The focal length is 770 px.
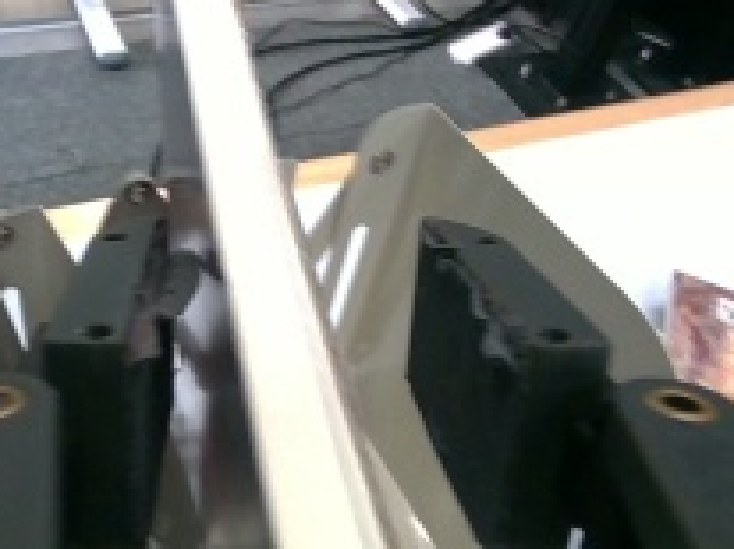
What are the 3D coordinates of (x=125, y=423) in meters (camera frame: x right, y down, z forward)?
(-0.024, 0.015, 0.075)

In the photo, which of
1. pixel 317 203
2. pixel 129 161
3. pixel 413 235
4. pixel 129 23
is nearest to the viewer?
pixel 413 235

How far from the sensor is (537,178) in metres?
0.545

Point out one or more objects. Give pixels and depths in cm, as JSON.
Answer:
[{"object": "bookend", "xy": [381, 224], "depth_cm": 30.2}]

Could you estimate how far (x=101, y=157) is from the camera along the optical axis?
1.417m

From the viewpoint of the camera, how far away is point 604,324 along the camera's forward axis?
229 mm

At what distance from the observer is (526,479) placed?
0.276 ft

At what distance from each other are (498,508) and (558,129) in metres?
0.560

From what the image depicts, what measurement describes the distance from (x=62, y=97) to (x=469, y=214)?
1.452 meters

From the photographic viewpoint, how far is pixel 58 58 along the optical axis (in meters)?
1.601

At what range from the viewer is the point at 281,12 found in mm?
1925

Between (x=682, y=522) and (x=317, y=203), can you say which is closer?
(x=682, y=522)

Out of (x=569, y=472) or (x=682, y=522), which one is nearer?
(x=682, y=522)

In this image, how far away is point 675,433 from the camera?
0.240 feet

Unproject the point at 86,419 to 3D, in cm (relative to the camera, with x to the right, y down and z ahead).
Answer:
(-2.9, 1.5, 7.5)

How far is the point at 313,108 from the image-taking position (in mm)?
1675

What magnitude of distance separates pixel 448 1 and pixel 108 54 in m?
0.966

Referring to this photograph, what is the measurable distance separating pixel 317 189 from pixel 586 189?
7.30 inches
